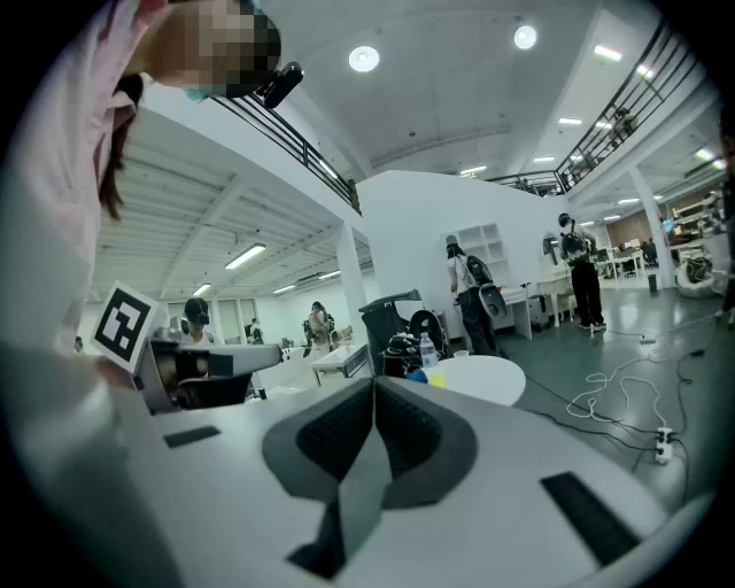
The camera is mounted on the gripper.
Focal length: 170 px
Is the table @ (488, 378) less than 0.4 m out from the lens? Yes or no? No
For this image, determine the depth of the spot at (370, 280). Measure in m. 5.6 m
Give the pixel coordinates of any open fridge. Not in this picture
